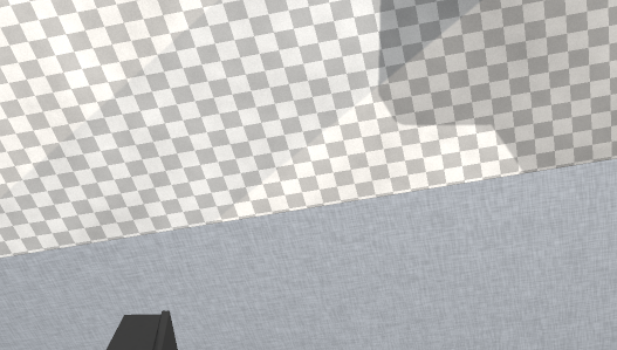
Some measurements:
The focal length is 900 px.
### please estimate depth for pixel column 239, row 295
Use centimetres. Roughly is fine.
163 centimetres

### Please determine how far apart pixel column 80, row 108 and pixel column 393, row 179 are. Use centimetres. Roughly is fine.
17 centimetres

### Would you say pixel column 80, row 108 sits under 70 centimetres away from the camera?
Yes

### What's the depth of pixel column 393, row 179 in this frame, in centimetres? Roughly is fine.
50 centimetres

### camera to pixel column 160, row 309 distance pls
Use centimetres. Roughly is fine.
166 centimetres

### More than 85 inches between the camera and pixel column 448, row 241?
No

